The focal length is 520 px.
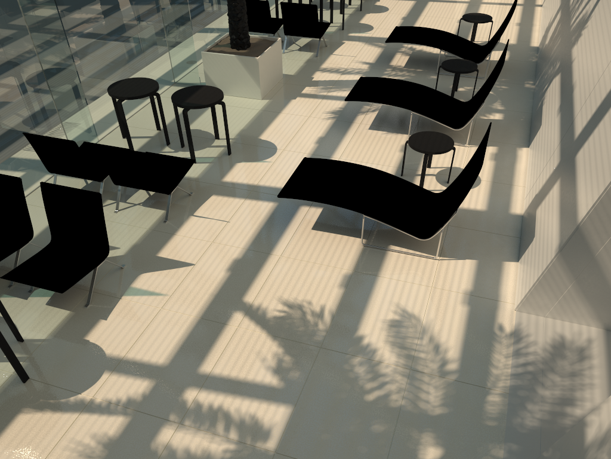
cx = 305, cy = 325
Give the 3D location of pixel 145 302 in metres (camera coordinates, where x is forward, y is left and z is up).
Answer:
(5.16, 1.58, 0.24)

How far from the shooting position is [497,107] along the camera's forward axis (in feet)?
27.0

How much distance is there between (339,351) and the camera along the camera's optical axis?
4.68m

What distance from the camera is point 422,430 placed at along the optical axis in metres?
4.09

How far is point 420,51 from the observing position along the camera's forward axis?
10.0m

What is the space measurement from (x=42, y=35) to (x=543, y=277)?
20.1 ft

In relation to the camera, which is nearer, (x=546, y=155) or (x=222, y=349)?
(x=222, y=349)

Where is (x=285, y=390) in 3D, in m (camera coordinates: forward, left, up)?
(4.38, 0.17, -0.54)

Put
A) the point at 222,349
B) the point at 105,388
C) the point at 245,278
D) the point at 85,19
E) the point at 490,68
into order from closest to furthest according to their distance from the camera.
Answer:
the point at 105,388
the point at 222,349
the point at 245,278
the point at 85,19
the point at 490,68

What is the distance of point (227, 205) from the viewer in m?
6.36

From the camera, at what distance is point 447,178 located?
673 centimetres

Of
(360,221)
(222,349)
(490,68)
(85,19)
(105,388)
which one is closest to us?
(105,388)

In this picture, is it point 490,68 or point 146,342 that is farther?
point 490,68

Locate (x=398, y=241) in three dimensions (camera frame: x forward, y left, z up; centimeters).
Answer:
(581, -104, 94)

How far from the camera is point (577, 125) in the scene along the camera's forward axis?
5.34 m

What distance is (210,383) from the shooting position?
4443mm

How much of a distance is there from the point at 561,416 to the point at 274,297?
2759 mm

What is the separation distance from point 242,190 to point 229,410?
3368 mm

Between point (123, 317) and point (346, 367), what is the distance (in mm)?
2220

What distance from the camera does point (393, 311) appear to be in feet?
16.5

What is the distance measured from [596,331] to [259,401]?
10.4ft

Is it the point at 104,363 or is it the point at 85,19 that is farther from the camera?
the point at 85,19

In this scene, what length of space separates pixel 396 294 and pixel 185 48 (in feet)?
20.3
